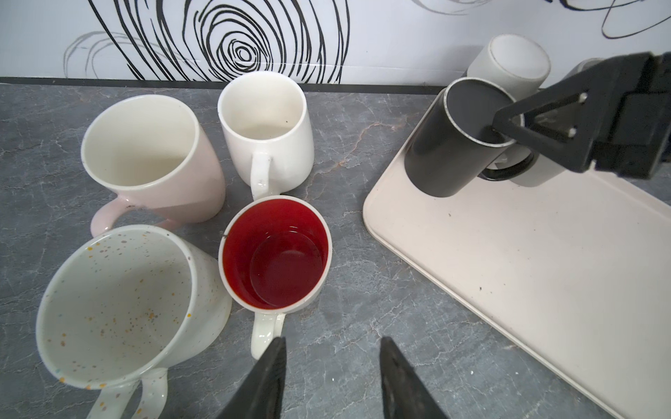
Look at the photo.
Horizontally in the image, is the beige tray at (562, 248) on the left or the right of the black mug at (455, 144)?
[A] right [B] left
A
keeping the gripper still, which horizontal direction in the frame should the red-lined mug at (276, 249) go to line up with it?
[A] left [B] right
B
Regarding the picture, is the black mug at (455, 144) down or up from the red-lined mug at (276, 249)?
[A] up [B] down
A
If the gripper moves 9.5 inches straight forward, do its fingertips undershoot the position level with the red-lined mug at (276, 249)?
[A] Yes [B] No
B
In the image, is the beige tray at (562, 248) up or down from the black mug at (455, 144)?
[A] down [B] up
A
